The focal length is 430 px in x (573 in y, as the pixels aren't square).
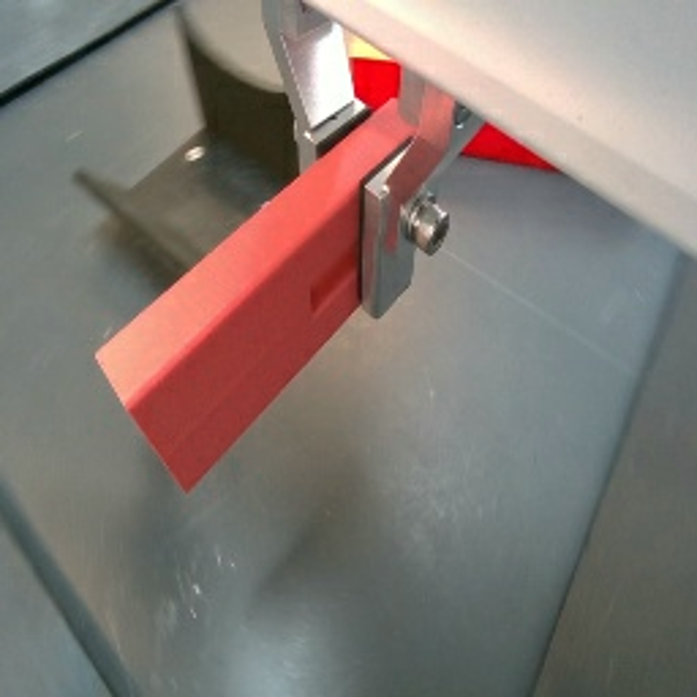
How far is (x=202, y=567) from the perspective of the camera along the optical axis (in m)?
0.196

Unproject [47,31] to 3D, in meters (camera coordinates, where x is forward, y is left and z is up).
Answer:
(0.380, 0.264, 0.215)

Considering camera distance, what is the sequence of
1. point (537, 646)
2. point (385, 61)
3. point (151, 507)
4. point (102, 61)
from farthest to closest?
1. point (102, 61)
2. point (385, 61)
3. point (151, 507)
4. point (537, 646)

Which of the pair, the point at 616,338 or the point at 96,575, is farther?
the point at 616,338

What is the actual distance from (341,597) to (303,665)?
2.6 cm

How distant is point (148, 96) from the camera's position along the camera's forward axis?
0.367m

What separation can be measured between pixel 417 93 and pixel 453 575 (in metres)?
0.153

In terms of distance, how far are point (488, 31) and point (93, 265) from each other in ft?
0.937

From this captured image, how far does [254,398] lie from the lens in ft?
0.407

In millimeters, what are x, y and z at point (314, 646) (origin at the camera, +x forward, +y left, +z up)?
(181, 11, -96)

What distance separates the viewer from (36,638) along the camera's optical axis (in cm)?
16.8

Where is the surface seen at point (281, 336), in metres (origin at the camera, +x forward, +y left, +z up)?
(0.120, 0.017, 0.003)

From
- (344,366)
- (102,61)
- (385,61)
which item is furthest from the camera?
(102,61)

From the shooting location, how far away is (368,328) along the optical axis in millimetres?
254

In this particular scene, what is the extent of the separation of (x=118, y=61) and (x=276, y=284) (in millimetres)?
394

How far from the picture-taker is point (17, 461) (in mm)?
221

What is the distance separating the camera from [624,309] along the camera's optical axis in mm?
256

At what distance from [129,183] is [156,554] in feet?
0.709

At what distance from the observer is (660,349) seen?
232 millimetres

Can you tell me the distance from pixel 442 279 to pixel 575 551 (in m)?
0.135

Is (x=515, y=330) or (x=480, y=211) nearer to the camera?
(x=515, y=330)

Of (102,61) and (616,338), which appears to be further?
(102,61)

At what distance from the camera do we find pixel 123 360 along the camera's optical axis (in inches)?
3.79
